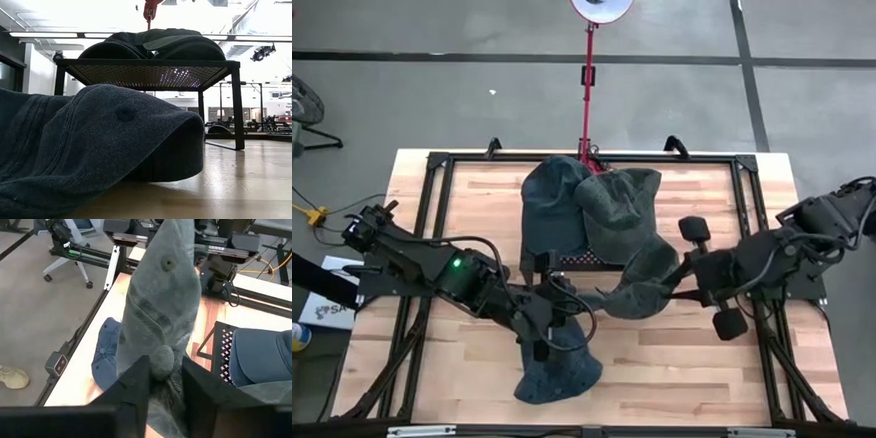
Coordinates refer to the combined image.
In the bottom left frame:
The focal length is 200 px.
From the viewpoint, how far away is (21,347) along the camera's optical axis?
1.52 m

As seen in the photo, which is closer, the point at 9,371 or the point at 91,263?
the point at 91,263

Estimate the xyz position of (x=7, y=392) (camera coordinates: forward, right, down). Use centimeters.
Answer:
(120.8, -85.4, 39.6)

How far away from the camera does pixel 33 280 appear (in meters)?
1.97

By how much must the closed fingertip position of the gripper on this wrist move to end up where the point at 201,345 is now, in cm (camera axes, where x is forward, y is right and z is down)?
(45.4, 14.6, 3.1)

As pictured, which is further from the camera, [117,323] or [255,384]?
[117,323]

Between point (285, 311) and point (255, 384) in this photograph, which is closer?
point (255, 384)

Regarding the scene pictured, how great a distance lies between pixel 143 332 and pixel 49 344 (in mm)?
1626

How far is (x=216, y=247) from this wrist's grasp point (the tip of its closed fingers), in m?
0.19

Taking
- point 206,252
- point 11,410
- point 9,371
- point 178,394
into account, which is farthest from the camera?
point 9,371

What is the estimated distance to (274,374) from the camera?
0.34 meters

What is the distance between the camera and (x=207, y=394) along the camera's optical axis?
0.07 metres

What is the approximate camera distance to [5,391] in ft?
3.98

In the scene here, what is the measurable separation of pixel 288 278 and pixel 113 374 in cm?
256.6

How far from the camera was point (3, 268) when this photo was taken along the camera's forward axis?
2.05m

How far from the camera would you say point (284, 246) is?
268.8 centimetres

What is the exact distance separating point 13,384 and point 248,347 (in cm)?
134.6

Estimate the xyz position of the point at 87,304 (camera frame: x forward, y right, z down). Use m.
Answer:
(1.834, -0.544, -0.223)

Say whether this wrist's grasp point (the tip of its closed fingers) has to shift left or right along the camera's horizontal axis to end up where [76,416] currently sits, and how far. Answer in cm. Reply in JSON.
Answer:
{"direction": "left", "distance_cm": 2.3}

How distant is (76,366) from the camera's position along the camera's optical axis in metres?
0.52

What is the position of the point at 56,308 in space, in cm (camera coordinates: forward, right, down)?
(177.8, -80.9, -18.4)

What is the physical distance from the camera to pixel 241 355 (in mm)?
363

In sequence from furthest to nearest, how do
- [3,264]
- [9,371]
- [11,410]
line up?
[3,264] → [9,371] → [11,410]

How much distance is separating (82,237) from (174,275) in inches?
66.99

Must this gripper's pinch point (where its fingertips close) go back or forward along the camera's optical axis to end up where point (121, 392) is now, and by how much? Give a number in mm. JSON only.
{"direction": "back", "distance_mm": 44}

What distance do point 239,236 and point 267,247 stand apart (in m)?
3.17

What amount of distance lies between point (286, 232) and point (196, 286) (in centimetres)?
101.4
